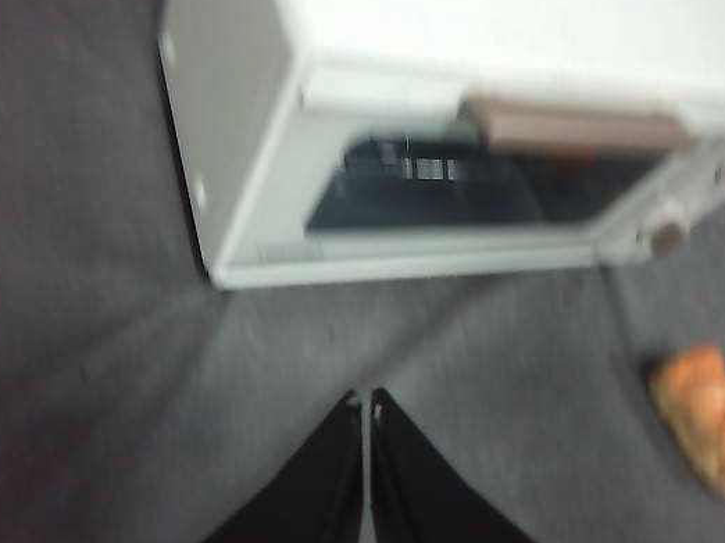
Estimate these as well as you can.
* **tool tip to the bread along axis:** 260 millimetres
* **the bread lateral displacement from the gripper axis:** 240 millimetres to the right
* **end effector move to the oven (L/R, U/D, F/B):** 43 millimetres to the right, 37 millimetres up, 176 millimetres forward
